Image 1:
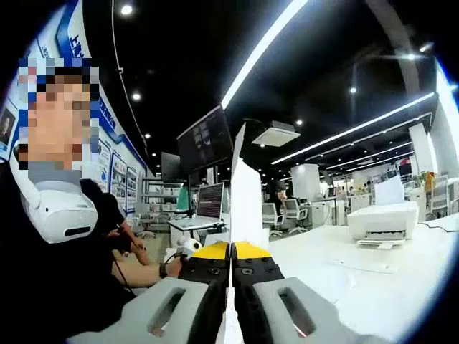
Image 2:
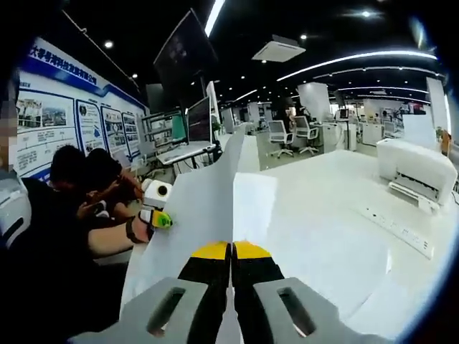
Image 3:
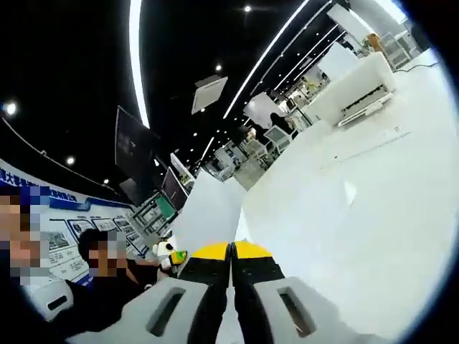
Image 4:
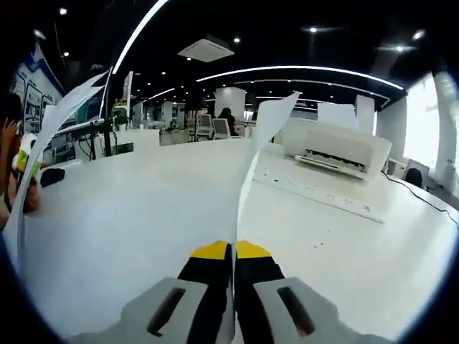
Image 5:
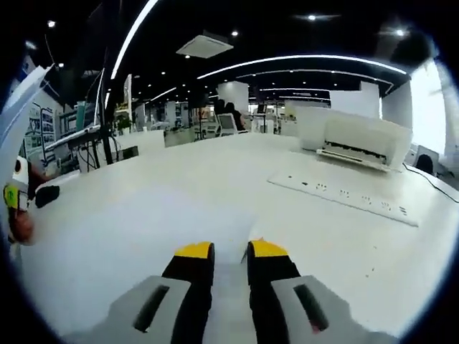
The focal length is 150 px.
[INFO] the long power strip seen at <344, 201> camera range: 0.17 m
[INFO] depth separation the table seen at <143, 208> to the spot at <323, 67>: 3.05 m
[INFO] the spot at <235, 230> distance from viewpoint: 0.14 m
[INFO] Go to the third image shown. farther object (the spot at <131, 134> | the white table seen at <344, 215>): the spot at <131, 134>
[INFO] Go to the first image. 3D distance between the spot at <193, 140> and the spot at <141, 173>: 4.48 m
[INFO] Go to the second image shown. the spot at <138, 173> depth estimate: 2.45 m
